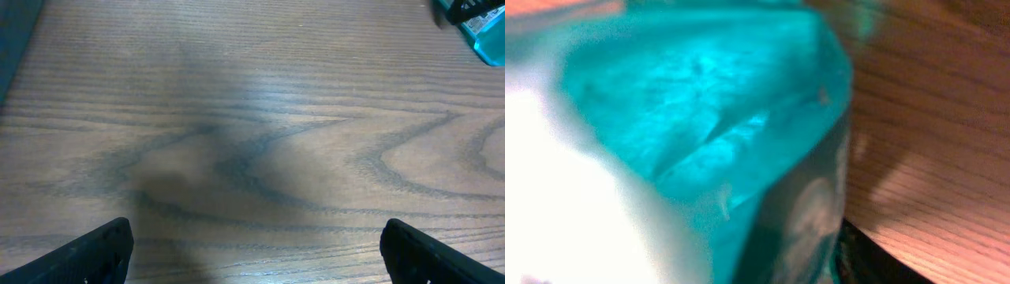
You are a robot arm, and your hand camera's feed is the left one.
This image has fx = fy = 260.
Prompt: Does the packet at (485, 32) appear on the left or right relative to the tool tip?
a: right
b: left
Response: a

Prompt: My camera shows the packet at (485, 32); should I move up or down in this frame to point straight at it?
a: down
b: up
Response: b

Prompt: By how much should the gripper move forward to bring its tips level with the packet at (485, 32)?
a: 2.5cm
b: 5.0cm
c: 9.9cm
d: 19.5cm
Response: d

